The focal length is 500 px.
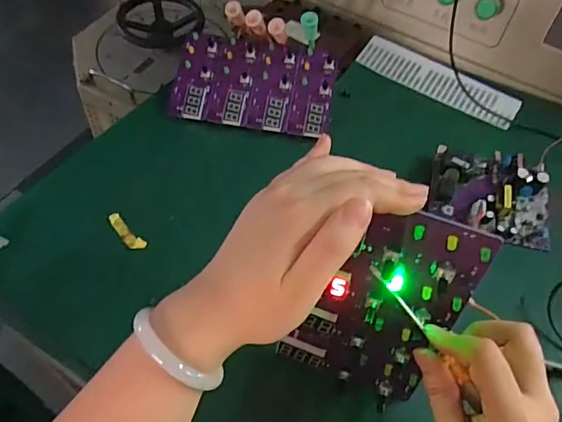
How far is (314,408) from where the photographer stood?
434 millimetres

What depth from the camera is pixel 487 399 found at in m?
0.295

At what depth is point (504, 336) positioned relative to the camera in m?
0.315

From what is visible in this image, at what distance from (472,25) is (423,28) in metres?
0.061

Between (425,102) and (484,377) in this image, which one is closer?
(484,377)

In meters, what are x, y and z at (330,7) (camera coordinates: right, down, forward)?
(0.068, -0.284, 0.704)

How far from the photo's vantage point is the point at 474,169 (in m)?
0.547

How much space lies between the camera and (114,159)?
1.791ft

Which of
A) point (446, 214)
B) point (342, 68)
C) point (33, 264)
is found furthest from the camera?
point (342, 68)

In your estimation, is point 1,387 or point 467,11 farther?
point 1,387

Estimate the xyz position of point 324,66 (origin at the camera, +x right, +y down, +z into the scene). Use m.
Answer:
(0.051, -0.171, 0.594)

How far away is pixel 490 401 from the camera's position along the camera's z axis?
29.3cm

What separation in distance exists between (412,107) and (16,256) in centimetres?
47.0

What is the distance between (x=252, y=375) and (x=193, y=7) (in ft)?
2.437

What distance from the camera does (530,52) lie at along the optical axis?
0.595 m

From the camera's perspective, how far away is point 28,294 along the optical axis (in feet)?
1.521

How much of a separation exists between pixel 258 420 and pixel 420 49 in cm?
49.8

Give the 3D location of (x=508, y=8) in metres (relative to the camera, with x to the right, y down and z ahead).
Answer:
(0.263, -0.235, 0.584)

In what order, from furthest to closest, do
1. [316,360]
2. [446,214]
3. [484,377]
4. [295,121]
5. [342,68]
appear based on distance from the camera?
[342,68] > [295,121] > [446,214] > [316,360] > [484,377]

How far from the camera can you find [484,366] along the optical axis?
298mm

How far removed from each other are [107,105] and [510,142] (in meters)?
0.663

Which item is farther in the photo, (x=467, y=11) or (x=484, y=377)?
(x=467, y=11)

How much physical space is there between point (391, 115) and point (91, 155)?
350 mm
